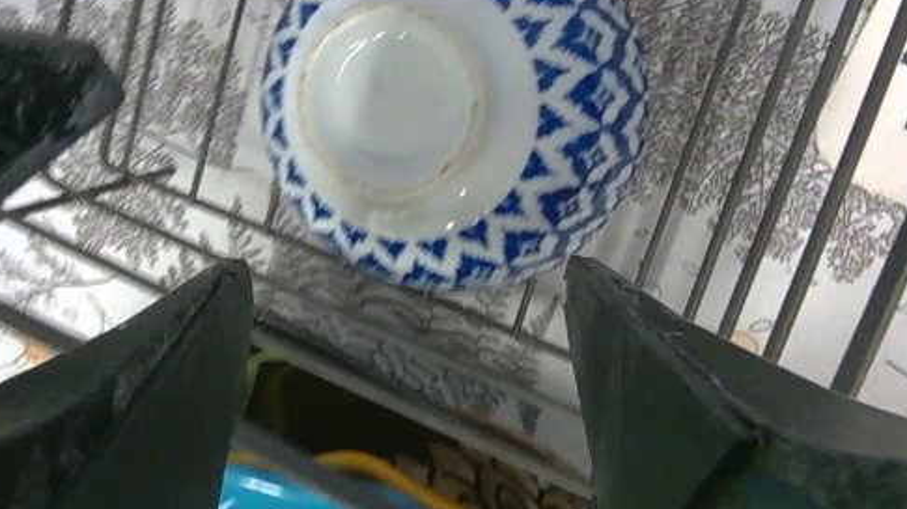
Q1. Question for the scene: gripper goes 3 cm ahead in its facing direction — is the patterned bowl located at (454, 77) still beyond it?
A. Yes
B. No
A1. A

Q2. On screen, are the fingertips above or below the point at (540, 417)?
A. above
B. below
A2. A

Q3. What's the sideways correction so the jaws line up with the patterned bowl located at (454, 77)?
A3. Right by 1.1 cm

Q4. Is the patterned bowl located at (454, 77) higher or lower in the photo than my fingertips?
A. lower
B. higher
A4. B

